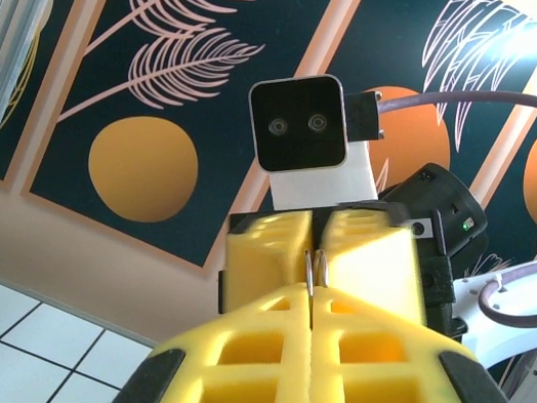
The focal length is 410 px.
Please estimate how far the white casing at (x=535, y=294) lies ahead of the gripper tips along its pointing axis. A rough figure will do. Tell me briefly.
166 mm ahead.

Determine whether the white casing at (x=535, y=294) is positioned to the right of the gripper in the frame.
Yes

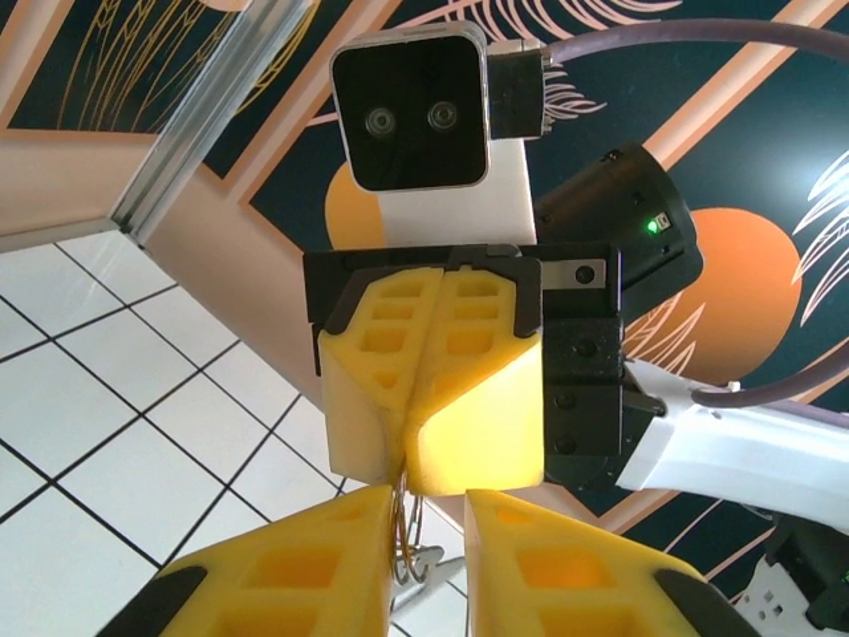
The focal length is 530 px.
Please estimate how far the white casing at (x=771, y=458) lies ahead of the gripper tips along its pointing axis. A rough figure will do. Tell me briefly.
150 mm ahead.

Determine whether the white casing at (x=771, y=458) is positioned to the right of the gripper in the frame.
Yes

